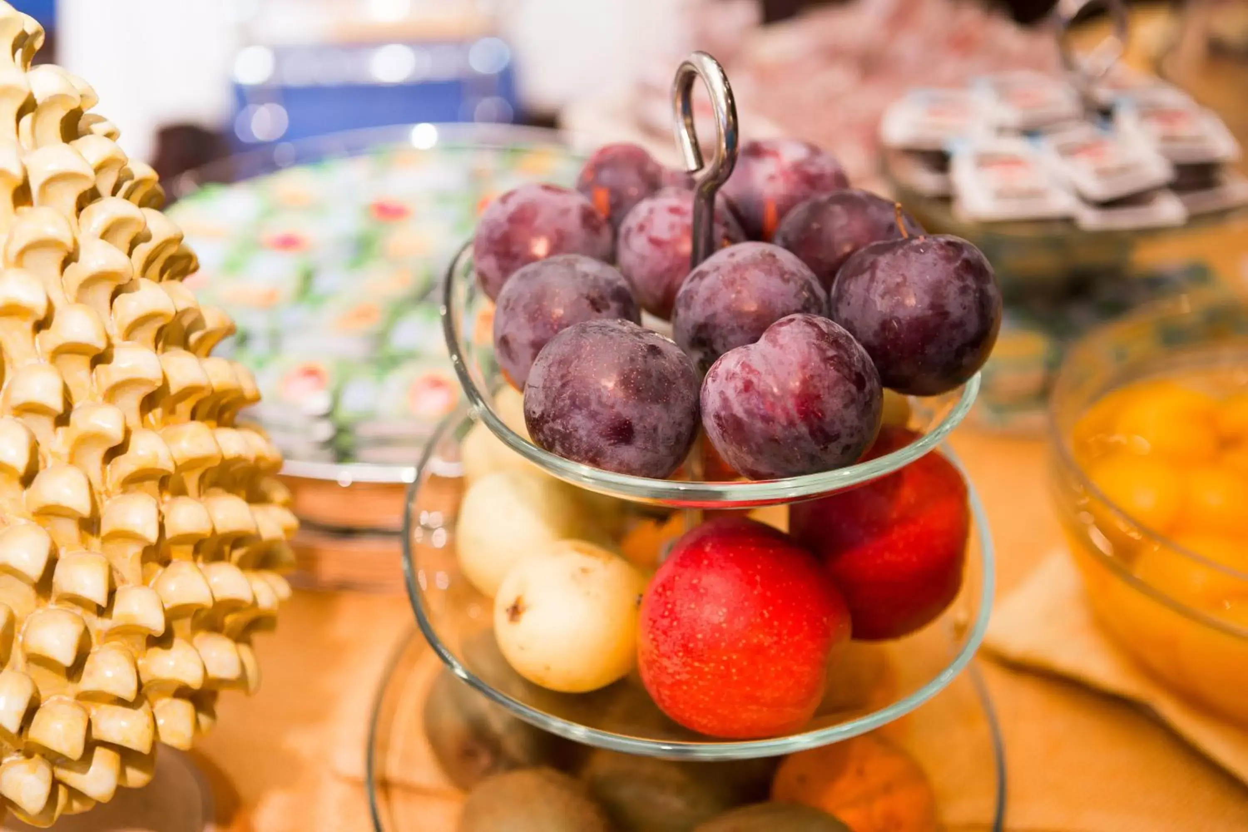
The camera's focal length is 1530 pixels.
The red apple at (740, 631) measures 6.3 cm across.
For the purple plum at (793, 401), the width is 4.9 cm.
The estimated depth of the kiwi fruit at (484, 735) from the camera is 52.0 cm.
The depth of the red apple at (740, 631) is 44.0 cm.
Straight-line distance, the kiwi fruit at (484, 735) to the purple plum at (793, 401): 18.5 cm.
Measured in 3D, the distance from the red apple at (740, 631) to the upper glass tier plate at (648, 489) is 5.6 cm.
